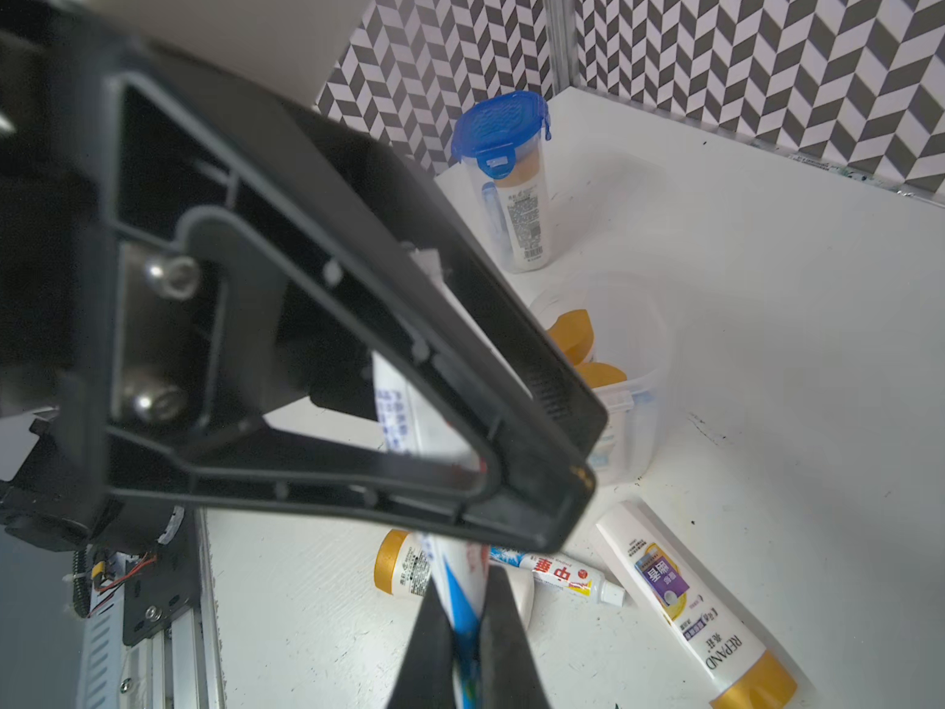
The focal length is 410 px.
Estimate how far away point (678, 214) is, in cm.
44.4
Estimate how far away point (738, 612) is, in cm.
24.5
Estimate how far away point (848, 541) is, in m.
0.25
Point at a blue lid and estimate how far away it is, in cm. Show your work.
Position in the image: (504, 121)
Edges: (471, 157), (541, 96)
Span in the image = sqrt((541 - 471)**2 + (157 - 96)**2) = 93 px
Real span ~ 8.5 cm
Depth = focal length * real span / span in the image = 410 * 8.5 / 93 = 37.5 cm
